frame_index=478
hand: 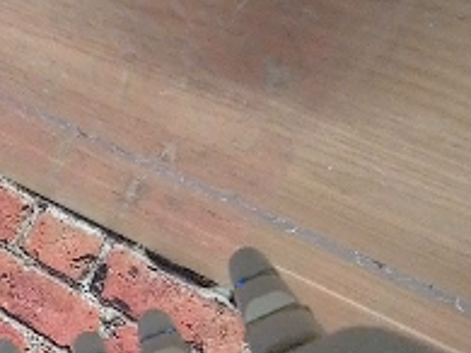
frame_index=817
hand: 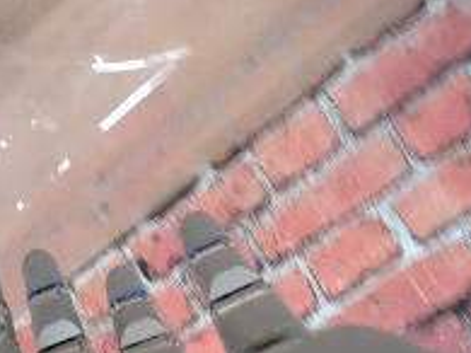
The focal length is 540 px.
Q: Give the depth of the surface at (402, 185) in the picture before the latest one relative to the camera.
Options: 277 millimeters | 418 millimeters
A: 277 millimeters
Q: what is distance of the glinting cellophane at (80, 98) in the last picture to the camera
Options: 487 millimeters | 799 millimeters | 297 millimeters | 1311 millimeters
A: 297 millimeters
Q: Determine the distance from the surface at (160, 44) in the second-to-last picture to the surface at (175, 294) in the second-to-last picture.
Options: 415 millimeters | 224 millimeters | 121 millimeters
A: 415 millimeters
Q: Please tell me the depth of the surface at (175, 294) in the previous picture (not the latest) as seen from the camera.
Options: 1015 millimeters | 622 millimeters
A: 622 millimeters
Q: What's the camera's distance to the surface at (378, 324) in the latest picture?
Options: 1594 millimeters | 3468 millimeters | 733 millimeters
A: 733 millimeters
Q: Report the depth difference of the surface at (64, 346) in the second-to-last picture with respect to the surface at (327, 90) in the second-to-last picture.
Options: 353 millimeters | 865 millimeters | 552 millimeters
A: 353 millimeters
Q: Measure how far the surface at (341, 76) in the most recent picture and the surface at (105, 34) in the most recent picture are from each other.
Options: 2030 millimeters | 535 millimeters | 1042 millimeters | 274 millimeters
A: 535 millimeters
